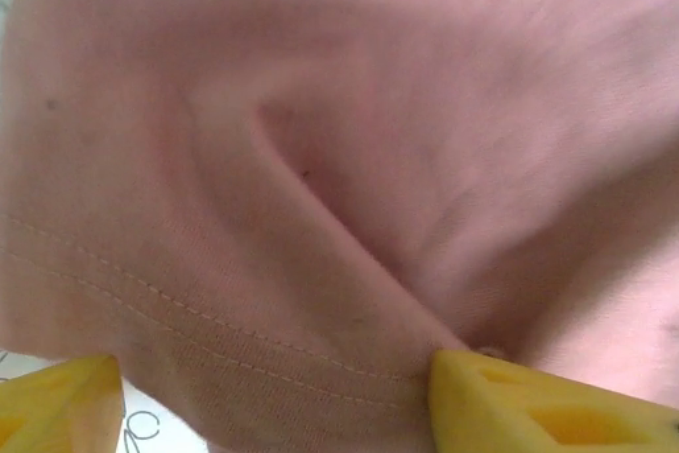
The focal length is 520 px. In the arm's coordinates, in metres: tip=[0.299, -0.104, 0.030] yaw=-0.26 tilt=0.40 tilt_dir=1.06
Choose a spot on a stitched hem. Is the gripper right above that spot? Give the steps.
Stitched hem: pixel (236, 332)
Going straight down, the gripper lands at: (274, 372)
Error right in the picture ≈ -0.007 m
Error up in the picture ≈ 0.007 m
Picture right, in the arm's axes = (cos(yaw), sin(yaw)) = (cos(-0.26), sin(-0.26)) = (0.966, -0.257)
Picture up, in the arm's axes = (-sin(yaw), cos(yaw)) = (0.257, 0.966)
Move = error right × picture right + error up × picture up = -0.007 × (0.966, -0.257) + 0.007 × (0.257, 0.966) = (-0.005, 0.009) m
New position = tip + move = (0.299, -0.104) + (-0.005, 0.009) = (0.294, -0.095) m
Distance to move = √((-0.005)² + 0.009²) = 0.010 m
Lined up (within 0.02 m)? 0.010 < 0.02, so yes
